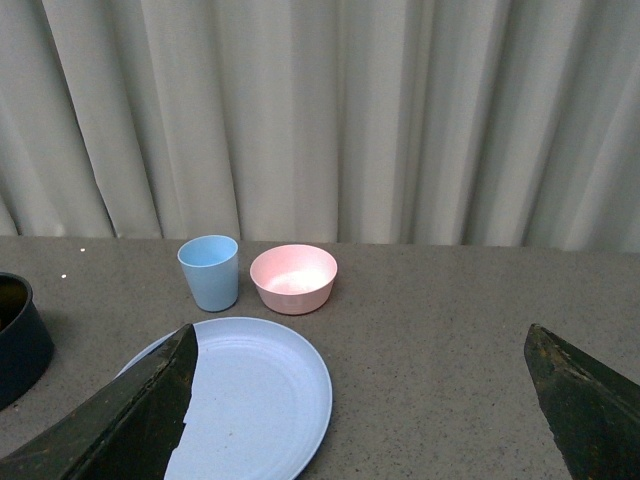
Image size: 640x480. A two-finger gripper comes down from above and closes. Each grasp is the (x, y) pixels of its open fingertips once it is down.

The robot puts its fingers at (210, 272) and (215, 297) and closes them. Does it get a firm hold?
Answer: Yes

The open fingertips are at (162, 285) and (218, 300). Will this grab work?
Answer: No

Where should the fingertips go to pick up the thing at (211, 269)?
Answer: [[180, 290], [249, 273]]

